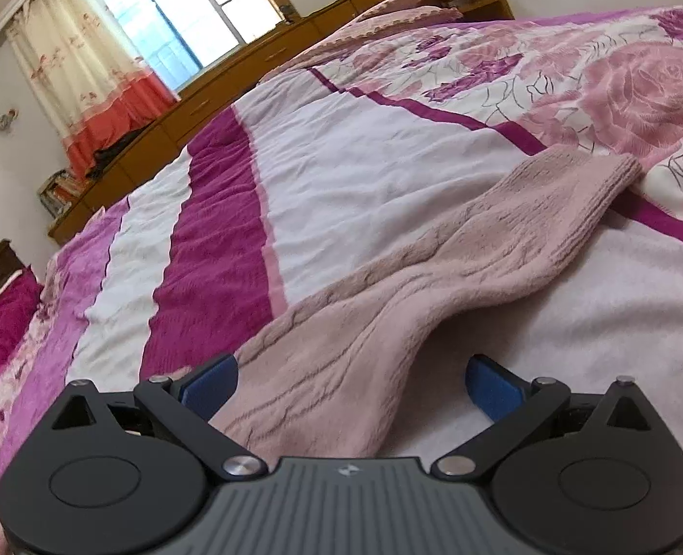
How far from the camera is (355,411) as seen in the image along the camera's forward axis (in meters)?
0.16

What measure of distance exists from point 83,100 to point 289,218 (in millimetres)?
2607

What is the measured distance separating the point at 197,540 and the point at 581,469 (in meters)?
0.06

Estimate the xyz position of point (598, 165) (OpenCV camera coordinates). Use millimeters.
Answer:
(146, -64, 161)

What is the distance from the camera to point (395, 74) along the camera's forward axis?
516mm

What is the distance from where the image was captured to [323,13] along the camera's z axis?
6.135 ft

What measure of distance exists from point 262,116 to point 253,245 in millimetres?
555

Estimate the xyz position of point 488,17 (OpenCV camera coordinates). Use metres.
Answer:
(0.828, -1.475, 1.536)

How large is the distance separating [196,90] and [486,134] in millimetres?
2277

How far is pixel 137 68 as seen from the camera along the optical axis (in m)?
1.95

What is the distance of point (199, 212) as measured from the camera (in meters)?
0.58

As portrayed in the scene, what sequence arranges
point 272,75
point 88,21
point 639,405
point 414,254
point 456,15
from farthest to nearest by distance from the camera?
1. point 88,21
2. point 272,75
3. point 456,15
4. point 414,254
5. point 639,405

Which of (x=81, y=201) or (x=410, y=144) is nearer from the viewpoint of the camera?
(x=410, y=144)

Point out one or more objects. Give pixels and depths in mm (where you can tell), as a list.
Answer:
- curtained window (176, 22)
- wooden headboard shelf (302, 33): 1929 mm

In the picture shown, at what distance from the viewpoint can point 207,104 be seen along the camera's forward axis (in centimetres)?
200.2

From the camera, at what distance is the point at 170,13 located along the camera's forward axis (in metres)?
2.00

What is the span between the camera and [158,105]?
6.749 ft

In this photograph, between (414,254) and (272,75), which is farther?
(272,75)
